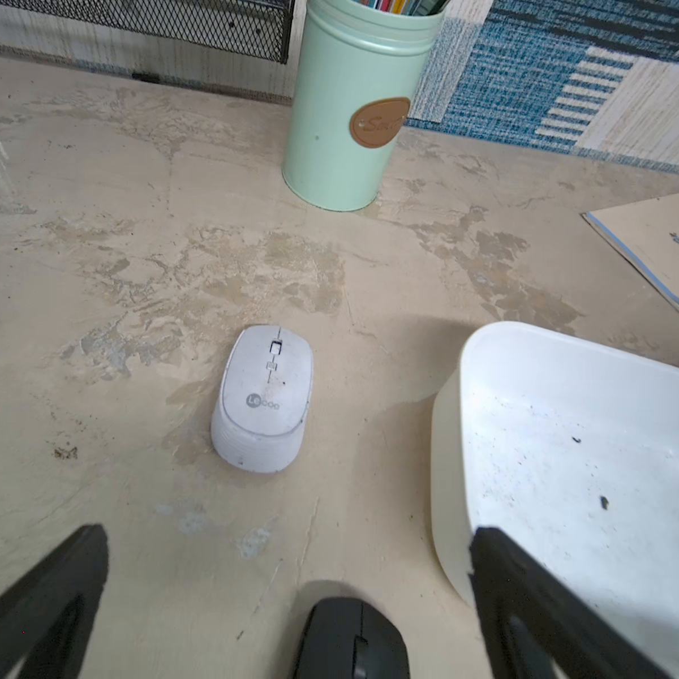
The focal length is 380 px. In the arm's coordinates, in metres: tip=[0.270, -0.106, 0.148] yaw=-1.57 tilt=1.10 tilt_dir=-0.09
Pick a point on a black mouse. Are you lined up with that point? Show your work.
Black mouse: pixel (353, 644)
Where the gripper would land if it went straight down: (249, 585)
Error right in the image ≈ 0.048 m
Error up in the image ≈ -0.023 m
Image right, in the arm's axes = (cos(yaw), sin(yaw)) = (cos(-1.57), sin(-1.57)) = (0.001, -1.000)
Image up, in the arm's axes = (-sin(yaw), cos(yaw)) = (1.000, 0.001)
Move = error right * image right + error up * image up = 0.048 * (0.001, -1.000) + (-0.023) * (1.000, 0.001) = (-0.023, -0.048) m
New position = tip + move = (0.270, -0.106) + (-0.023, -0.048) = (0.247, -0.154) m
Distance to move = sqrt((-0.023)^2 + (-0.048)^2) = 0.053 m
Lined up (within 0.02 m)? 0.053 >= 0.02, so no
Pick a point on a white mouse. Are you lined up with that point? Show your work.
White mouse: pixel (262, 404)
Where the gripper would land if it went straight down: (249, 585)
Error right in the image ≈ -0.001 m
Error up in the image ≈ 0.083 m
Image right, in the arm's axes = (cos(yaw), sin(yaw)) = (cos(-1.57), sin(-1.57)) = (0.001, -1.000)
Image up, in the arm's axes = (-sin(yaw), cos(yaw)) = (1.000, 0.001)
Move = error right * image right + error up * image up = -0.001 * (0.001, -1.000) + 0.083 * (1.000, 0.001) = (0.083, 0.001) m
New position = tip + move = (0.270, -0.106) + (0.083, 0.001) = (0.353, -0.105) m
Distance to move = sqrt(0.083^2 + 0.001^2) = 0.083 m
Lined up (within 0.02 m)? 0.083 >= 0.02, so no
